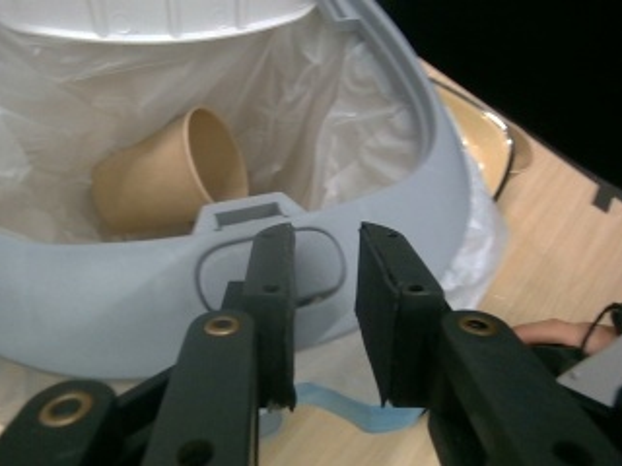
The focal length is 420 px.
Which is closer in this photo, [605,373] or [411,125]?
[411,125]

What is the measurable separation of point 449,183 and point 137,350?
11.4 cm

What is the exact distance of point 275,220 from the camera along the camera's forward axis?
0.391 ft

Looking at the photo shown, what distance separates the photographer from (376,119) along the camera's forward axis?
0.677 ft

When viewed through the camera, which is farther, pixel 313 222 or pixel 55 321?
pixel 313 222

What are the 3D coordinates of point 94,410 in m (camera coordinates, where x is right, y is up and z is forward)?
(-0.030, -0.024, 0.056)

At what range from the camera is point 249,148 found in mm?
305

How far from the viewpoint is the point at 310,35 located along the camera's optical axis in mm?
232

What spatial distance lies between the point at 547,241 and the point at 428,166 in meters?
0.404

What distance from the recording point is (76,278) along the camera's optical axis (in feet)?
0.336

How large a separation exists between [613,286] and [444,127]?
426 mm

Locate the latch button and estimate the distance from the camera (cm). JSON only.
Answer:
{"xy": [311, 265], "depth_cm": 10.8}

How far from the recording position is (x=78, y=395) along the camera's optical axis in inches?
2.29

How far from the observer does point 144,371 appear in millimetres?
99

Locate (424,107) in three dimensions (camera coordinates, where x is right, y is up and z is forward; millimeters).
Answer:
(46, 51, 174)

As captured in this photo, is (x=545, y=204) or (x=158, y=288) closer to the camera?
(x=158, y=288)

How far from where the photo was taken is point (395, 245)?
90 mm

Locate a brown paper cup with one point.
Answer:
(168, 179)

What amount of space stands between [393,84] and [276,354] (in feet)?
0.516
